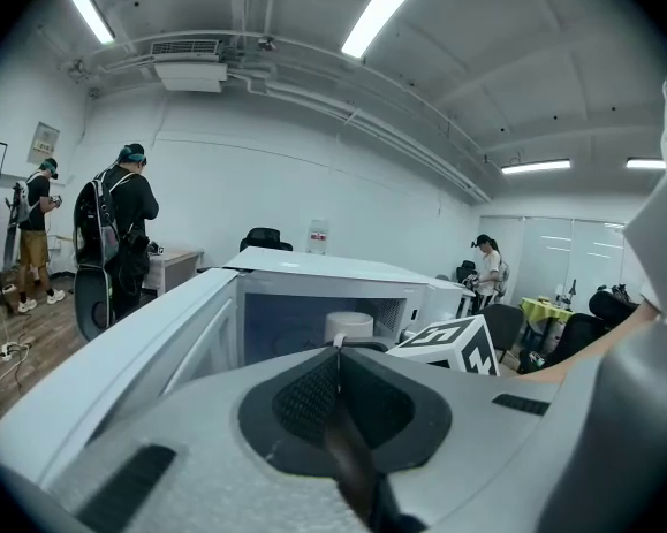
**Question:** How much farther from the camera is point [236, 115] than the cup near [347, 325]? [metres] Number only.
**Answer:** 1.43

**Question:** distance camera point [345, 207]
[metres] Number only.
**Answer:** 2.43

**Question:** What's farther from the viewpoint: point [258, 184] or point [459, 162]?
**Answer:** point [459, 162]

